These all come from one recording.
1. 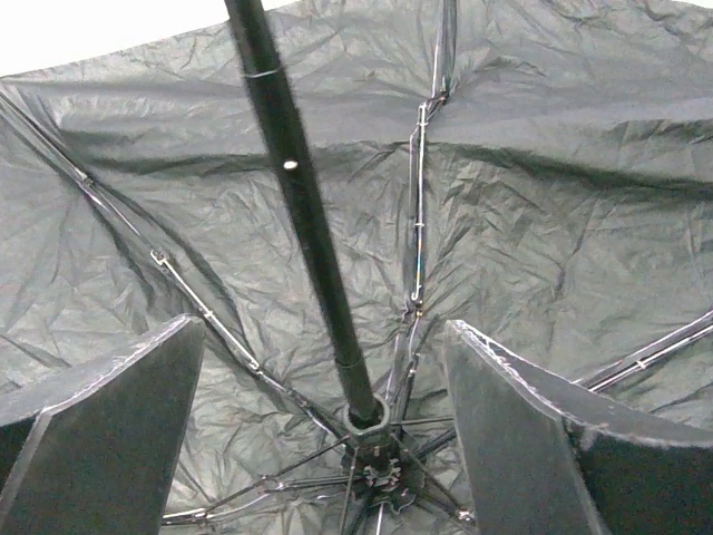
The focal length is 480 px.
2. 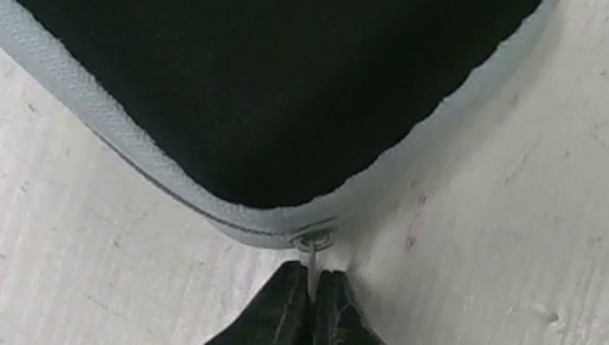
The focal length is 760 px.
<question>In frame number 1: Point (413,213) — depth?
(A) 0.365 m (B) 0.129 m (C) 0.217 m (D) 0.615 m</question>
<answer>A</answer>
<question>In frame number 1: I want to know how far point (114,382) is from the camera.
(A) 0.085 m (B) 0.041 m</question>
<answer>A</answer>
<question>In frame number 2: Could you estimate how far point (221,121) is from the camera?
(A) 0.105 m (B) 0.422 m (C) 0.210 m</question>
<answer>A</answer>
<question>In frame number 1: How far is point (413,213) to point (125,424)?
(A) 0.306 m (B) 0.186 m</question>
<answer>A</answer>
